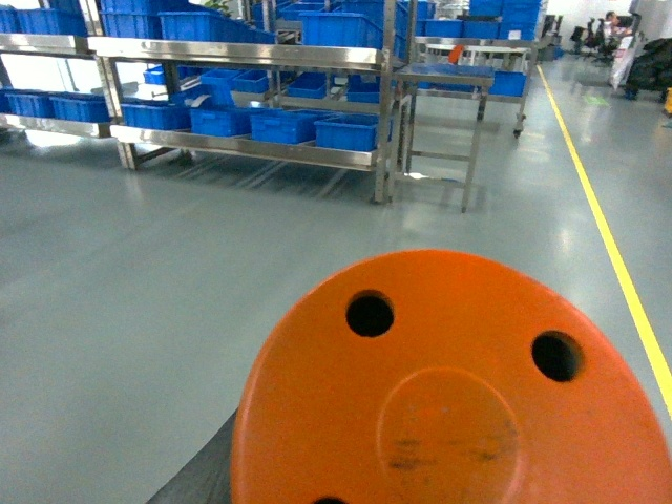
[request] does the camera sit more than 10 centimetres from the orange cap at column 450, row 390
[reply] No
[request] does the camera sit more than 2.8 centimetres from the point at column 288, row 470
[reply] Yes
[request] does the camera sit more than 3.4 centimetres from the point at column 528, row 470
[reply] Yes
[request] does the camera sit more than 4 centimetres from the point at column 531, row 377
[reply] Yes
[request] does the camera sit more than 5.1 centimetres from the point at column 354, row 317
[reply] Yes
[request] does the camera sit more than 10 centimetres from the point at column 395, row 463
[reply] No
[request] Please compare the point at column 294, row 398 and the point at column 137, row 47 and say which is nearer to the camera. Answer in a sentence.
[reply] Measured from the camera, the closer of the point at column 294, row 398 and the point at column 137, row 47 is the point at column 294, row 398.
[request] Distance from the orange cap at column 450, row 390 to the point at column 288, row 470? A rough figure will do. Answer in a sentence.
[reply] Going straight from the point at column 288, row 470 to the orange cap at column 450, row 390 covers 3 centimetres.
